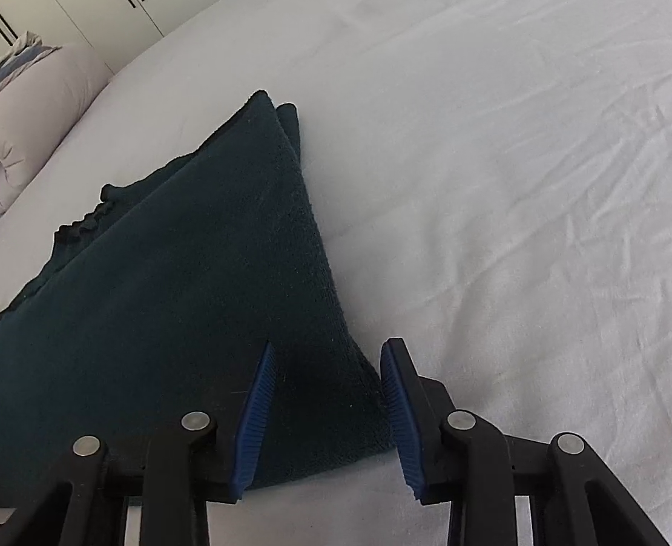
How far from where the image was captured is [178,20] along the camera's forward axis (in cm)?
165.5

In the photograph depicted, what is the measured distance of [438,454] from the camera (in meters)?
0.072

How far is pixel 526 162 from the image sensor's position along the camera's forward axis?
0.178 meters

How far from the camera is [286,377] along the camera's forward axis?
0.156 metres

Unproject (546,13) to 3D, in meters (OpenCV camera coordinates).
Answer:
(0.194, -0.234, 0.242)

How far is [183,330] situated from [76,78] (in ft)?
4.296

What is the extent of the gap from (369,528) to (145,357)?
0.476 ft

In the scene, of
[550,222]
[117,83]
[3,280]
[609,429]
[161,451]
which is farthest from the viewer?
[117,83]

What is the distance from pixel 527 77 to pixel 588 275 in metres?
0.155

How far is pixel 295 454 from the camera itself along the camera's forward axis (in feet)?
0.477

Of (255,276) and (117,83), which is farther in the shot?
(117,83)

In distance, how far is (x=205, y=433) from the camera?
0.074 meters

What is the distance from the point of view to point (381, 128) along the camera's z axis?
0.233 meters

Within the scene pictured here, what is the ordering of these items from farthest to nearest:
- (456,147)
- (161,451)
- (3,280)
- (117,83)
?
(117,83) > (3,280) > (456,147) > (161,451)

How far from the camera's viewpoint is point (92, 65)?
1023mm

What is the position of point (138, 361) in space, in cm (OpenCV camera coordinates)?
(-11.0, 5.1, 18.8)

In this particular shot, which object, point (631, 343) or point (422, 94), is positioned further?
point (422, 94)

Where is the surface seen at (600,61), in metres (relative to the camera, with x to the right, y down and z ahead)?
(0.195, -0.152, 0.192)

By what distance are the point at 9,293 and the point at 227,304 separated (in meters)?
0.495

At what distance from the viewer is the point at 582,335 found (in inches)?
4.96

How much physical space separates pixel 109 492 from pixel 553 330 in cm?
15.5

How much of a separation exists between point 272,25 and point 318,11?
8.9 cm

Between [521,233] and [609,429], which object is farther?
[521,233]
